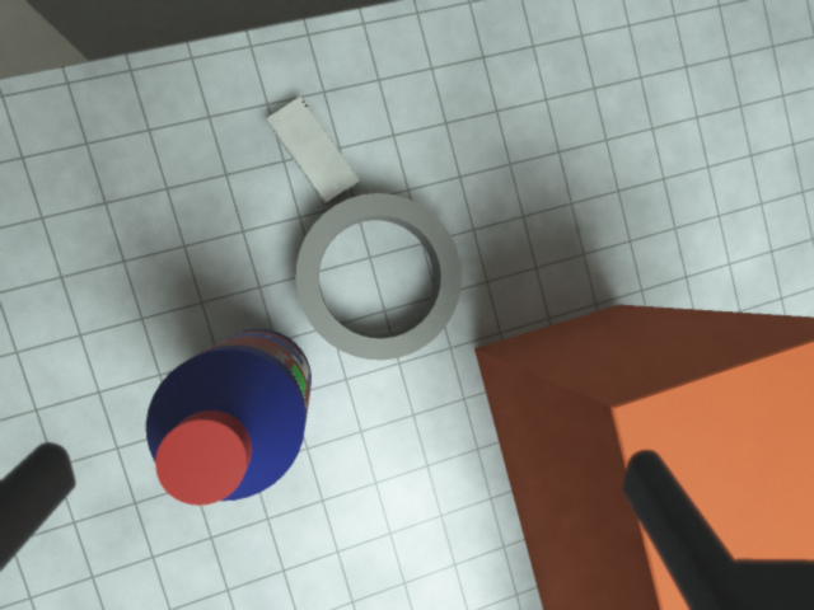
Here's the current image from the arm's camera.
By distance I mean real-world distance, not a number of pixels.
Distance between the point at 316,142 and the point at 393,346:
13.7 centimetres
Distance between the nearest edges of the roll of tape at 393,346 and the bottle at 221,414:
1.6 centimetres
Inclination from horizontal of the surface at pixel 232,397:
57°
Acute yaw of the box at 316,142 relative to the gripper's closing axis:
54°
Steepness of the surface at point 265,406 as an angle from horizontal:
57°
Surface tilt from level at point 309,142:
0°
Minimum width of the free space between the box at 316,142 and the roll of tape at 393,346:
0.6 centimetres
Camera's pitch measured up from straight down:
9°
